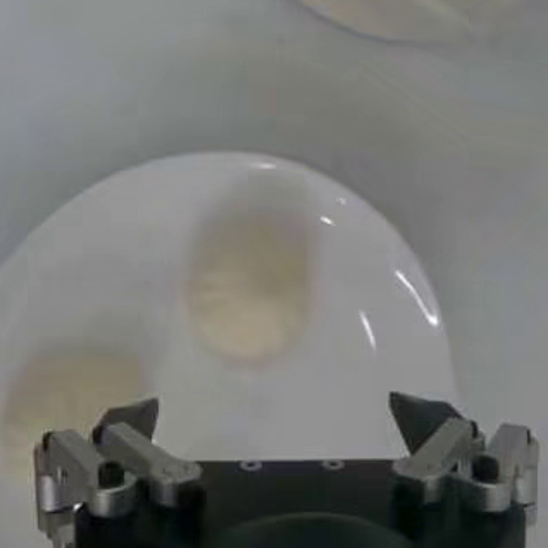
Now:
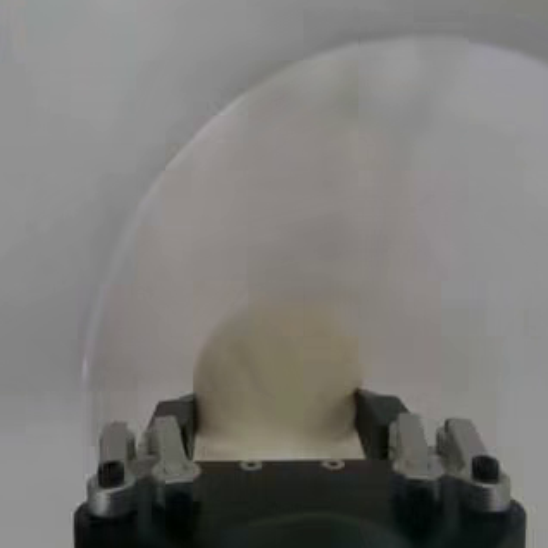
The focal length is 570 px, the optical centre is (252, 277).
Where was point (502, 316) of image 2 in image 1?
[289, 357]
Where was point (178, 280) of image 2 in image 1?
[32, 323]
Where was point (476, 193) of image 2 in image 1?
[274, 265]
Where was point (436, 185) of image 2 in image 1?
[244, 257]
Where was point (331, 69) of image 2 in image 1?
[164, 170]
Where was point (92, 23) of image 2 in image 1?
out of view
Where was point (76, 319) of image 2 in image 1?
out of view
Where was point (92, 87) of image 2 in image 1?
out of view
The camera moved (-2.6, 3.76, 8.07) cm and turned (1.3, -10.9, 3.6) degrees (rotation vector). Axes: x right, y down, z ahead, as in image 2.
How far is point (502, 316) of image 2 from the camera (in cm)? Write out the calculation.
Match in image 1: (289, 357)
Lens distortion: small
With the camera's turn undone = (289, 357) rotated by (-1.3, 10.9, -3.6) degrees = (407, 367)
Parallax in x = 407 - 502 = -95 px
Pixels from centre = 407 - 252 = 155 px
Depth = (focal length · move right - pixels from centre · move ahead) / parallax = (570 · (-2.6) - 155 · 8.07) / (-95) = (-1482 - 1250.85) / (-95) = -2732.85 / (-95) = 28.8 cm
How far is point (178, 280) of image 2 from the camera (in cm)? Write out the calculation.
Match in image 1: (32, 323)
Lens distortion: small
With the camera's turn undone = (32, 323) rotated by (-1.3, 10.9, -3.6) degrees = (152, 343)
Parallax in y = 343 - 280 = 63 px
Pixels from centre = 343 - 277 = 66 px
Depth = (focal length · move down - pixels from centre · move ahead) / parallax = (570 · 3.76 - 66 · 8.07) / 63 = (2143.2 - 532.62) / 63 = 1610.58 / 63 = 25.6 cm
